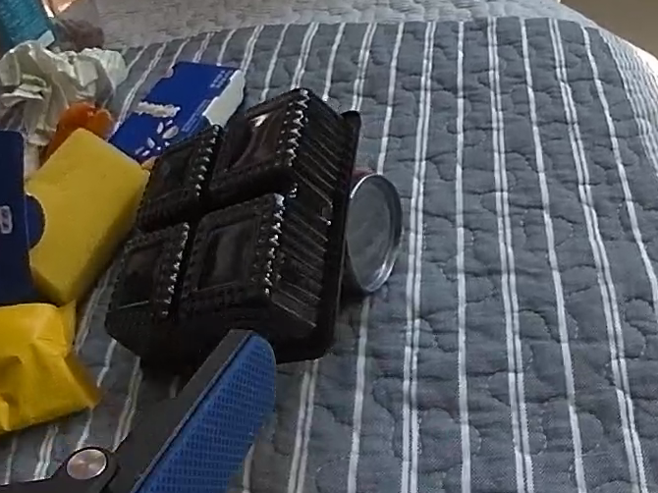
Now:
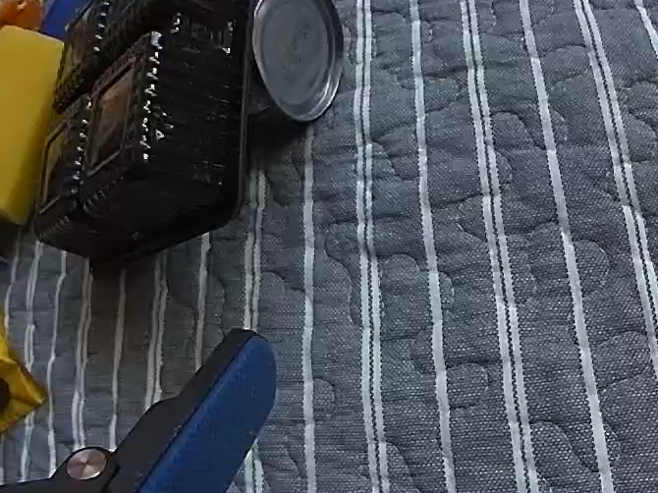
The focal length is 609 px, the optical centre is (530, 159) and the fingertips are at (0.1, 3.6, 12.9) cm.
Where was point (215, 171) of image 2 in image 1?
[311, 314]
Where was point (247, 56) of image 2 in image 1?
[344, 231]
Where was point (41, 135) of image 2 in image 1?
[117, 240]
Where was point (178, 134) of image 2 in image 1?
[290, 279]
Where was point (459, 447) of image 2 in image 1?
out of view
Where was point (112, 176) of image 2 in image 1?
[223, 299]
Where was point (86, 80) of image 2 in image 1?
[187, 211]
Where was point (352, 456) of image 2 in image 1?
out of view
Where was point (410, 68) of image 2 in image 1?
[454, 265]
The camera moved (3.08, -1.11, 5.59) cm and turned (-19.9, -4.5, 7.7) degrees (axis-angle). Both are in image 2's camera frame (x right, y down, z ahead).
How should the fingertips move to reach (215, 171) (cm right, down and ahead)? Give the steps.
Same point in image 1: (311, 314)
Lens distortion: too large to triangulate
Depth ~ 14.9 cm
Right of the camera ~ -8.5 cm
Down from the camera ~ 0.3 cm
From the fingertips = (right, down, depth) - fingertips = (-8.5, 0.3, 14.9) - (0.1, 3.6, 12.9) = (-8.6, -3.3, 2.0) cm
Would closing now pinch that exact spot? no
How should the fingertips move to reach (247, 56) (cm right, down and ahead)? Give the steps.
Same point in image 1: (344, 231)
Lens distortion: too large to triangulate
Depth ~ 16.5 cm
Right of the camera ~ -8.4 cm
Down from the camera ~ -3.1 cm
From the fingertips = (right, down, depth) - fingertips = (-8.4, -3.1, 16.5) - (0.1, 3.6, 12.9) = (-8.5, -6.7, 3.6) cm
Would closing now pinch that exact spot? no
